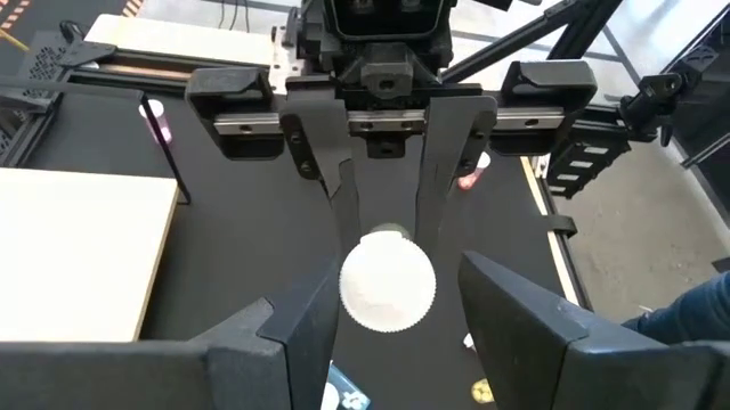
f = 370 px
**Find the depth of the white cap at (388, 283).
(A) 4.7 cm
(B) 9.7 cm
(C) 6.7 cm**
B

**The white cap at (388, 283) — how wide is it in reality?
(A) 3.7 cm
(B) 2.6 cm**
B

